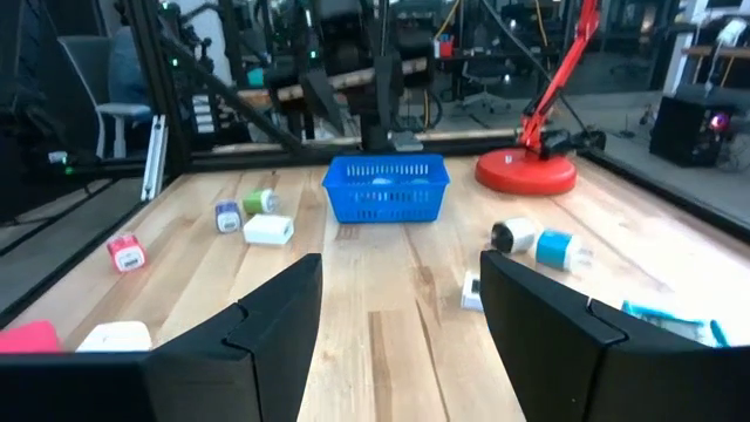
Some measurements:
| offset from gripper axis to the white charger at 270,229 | left: 5.1 inches, down: 4.8 inches |
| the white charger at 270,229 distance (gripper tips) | 14.0 inches |
